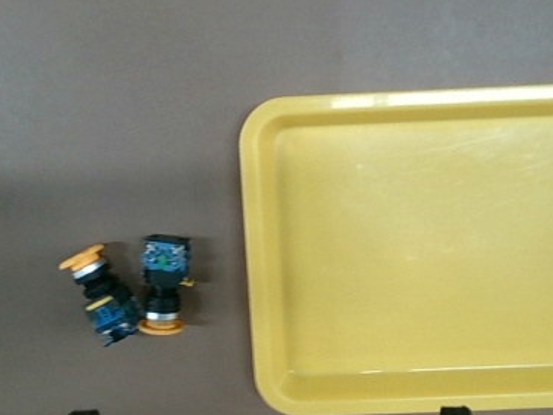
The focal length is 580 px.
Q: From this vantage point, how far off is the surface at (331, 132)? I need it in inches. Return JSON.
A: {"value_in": 18.5}
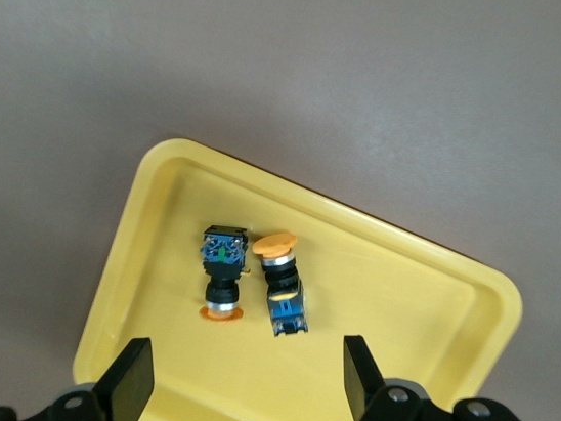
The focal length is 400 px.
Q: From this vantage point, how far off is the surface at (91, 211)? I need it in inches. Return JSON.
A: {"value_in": 14.0}
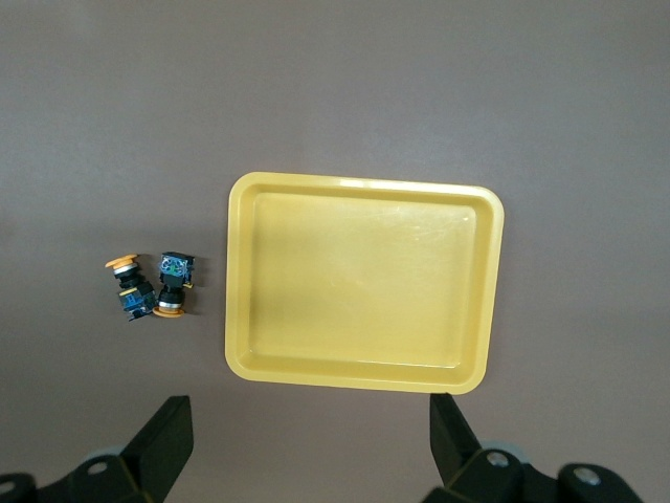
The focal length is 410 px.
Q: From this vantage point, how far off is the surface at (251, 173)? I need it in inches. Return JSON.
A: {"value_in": 19.1}
